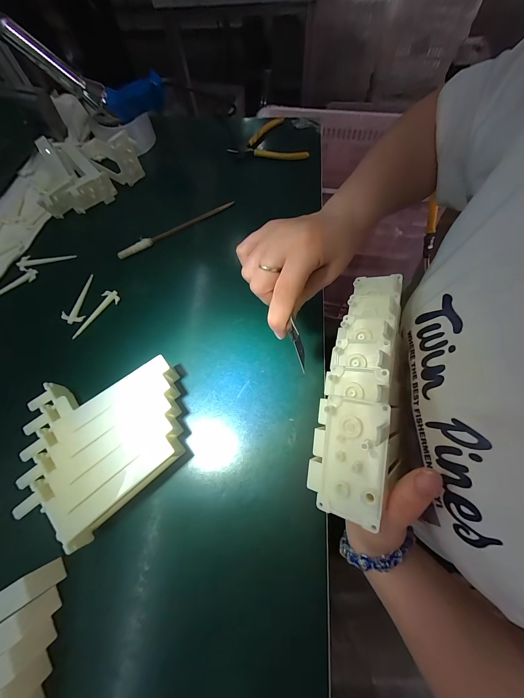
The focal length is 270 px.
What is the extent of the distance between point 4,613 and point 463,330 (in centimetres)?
43.7

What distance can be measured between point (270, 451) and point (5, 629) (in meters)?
0.265

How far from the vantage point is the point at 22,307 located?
0.405 metres

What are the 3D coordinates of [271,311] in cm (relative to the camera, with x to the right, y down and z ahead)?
(0.8, -3.2, 22.8)

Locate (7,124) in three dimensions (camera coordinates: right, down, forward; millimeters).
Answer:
(-465, -411, 489)

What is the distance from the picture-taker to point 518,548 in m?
0.150

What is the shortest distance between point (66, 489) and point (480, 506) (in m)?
0.342

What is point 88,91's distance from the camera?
45.8cm

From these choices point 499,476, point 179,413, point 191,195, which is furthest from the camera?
point 191,195

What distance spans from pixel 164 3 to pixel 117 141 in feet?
3.047

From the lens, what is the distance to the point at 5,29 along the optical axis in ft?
1.229

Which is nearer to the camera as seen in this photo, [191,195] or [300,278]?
[300,278]

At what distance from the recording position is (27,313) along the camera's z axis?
0.402m

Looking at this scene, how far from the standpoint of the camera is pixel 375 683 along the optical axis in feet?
1.178

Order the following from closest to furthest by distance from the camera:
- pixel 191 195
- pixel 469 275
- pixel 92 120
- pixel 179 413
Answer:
pixel 469 275
pixel 179 413
pixel 92 120
pixel 191 195

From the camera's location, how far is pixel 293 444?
0.317 m

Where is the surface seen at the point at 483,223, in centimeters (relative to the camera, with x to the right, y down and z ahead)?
(16.9, -9.6, 20.5)

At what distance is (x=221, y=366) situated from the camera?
1.178 ft

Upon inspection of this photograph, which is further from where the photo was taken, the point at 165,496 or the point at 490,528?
the point at 165,496

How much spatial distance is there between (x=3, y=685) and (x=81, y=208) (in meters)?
0.568

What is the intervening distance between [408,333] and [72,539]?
36.3 cm

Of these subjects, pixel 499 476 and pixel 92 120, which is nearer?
pixel 499 476

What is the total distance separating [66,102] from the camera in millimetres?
557
